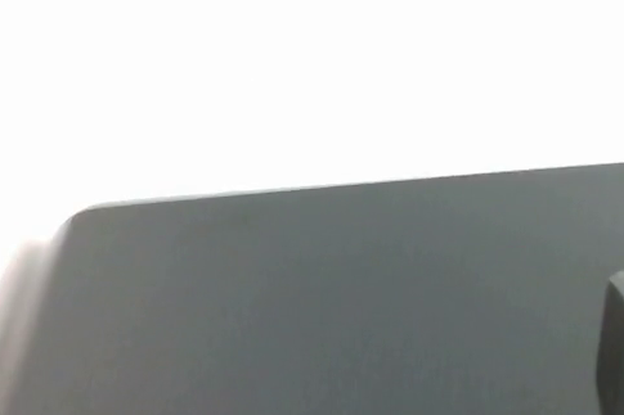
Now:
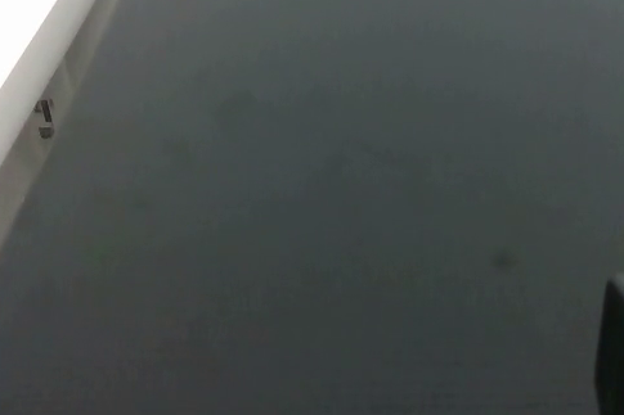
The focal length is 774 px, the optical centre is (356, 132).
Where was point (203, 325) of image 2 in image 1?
out of view
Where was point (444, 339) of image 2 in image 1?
out of view
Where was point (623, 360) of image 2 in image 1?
on the gripper
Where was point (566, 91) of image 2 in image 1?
[453, 398]
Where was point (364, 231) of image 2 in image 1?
out of view
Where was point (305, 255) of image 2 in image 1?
out of view
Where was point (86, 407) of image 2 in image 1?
out of view
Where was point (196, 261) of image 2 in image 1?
out of view
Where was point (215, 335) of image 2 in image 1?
out of view
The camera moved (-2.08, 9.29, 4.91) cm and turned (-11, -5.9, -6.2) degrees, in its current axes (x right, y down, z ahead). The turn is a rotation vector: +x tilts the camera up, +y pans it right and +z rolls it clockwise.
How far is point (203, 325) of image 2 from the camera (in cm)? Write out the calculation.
Match in image 1: out of view, so can't triangulate
Depth by eye ≈ 29.5 cm
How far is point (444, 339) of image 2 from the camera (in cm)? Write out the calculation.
Match in image 1: out of view, so can't triangulate
Depth by eye ≈ 29.0 cm
